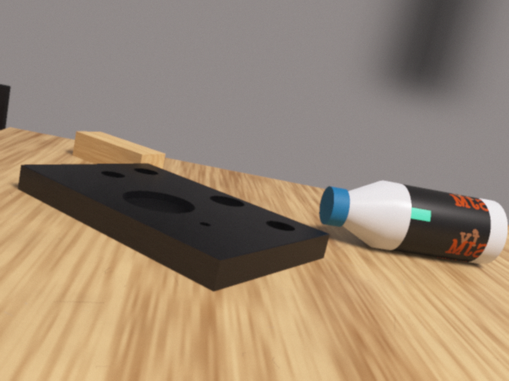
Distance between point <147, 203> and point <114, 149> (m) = 0.142 metres
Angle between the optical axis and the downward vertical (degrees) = 78 deg
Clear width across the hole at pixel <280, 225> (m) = 0.020 metres
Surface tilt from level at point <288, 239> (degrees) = 2 deg
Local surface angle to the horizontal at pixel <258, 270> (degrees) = 90 deg
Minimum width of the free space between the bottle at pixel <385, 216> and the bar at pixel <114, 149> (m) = 0.156 metres
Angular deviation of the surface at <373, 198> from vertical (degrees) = 40 deg
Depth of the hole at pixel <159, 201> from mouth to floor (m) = 0.005 metres
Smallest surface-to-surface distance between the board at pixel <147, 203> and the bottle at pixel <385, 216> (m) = 0.031 metres
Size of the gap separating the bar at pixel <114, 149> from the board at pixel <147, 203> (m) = 0.008 metres
